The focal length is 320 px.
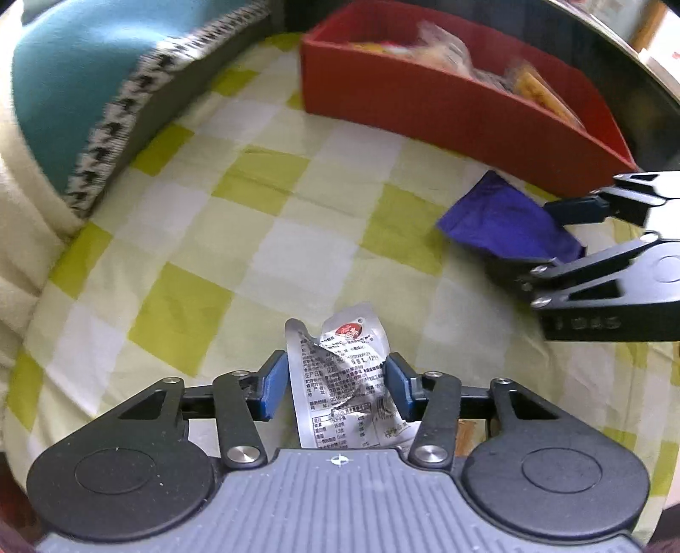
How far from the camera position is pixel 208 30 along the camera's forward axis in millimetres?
190

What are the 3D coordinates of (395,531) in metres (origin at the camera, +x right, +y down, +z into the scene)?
(0.010, 0.040, 0.040)

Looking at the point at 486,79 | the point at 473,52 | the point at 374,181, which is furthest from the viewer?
the point at 473,52

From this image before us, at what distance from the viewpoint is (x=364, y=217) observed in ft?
0.679

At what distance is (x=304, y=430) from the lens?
131 millimetres

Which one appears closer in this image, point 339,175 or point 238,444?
point 238,444

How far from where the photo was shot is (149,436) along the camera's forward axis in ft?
0.197

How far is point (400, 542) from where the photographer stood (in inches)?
1.48

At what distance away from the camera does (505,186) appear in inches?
7.60

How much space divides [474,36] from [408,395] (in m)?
0.376

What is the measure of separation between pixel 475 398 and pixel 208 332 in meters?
0.146

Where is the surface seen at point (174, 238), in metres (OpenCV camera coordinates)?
(-0.110, -0.034, 0.194)

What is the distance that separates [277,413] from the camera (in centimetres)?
15.6

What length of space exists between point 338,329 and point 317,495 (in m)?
0.106

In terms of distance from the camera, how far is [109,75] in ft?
0.410

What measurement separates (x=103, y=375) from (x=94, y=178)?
0.132m

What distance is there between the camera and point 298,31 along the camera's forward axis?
1.050 feet

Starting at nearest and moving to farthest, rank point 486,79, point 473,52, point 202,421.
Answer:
point 202,421
point 486,79
point 473,52

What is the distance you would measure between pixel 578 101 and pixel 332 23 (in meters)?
0.292

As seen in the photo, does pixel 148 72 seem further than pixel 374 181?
No

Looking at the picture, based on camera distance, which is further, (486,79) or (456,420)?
(486,79)

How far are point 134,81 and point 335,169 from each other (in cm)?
15.8

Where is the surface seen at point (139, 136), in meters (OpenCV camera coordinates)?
(-0.160, -0.123, 0.199)
